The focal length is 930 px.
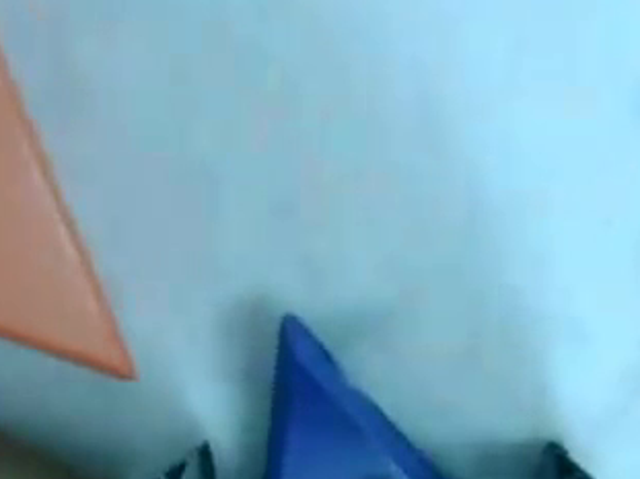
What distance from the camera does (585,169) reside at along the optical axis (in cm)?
10.3

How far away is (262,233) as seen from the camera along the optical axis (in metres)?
0.103

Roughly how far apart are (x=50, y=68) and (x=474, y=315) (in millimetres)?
54

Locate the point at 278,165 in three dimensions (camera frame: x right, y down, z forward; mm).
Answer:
(-4, -8, 101)

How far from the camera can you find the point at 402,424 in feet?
0.371

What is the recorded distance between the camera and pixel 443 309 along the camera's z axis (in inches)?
4.25

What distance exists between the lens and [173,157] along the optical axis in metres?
0.100

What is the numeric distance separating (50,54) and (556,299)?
0.062m

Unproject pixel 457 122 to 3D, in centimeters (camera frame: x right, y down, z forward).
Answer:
(1.4, -1.2, 10.0)

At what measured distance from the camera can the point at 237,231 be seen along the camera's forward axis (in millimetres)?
103

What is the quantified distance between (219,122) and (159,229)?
1.4cm

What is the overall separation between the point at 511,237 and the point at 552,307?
0.034 ft

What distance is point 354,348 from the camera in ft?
0.358

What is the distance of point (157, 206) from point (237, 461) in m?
0.034

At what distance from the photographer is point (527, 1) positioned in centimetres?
9.6

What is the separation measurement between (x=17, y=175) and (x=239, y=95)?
0.079 feet

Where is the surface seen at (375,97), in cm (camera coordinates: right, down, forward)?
(0.6, -1.5, 9.9)

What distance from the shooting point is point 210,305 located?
0.106 metres
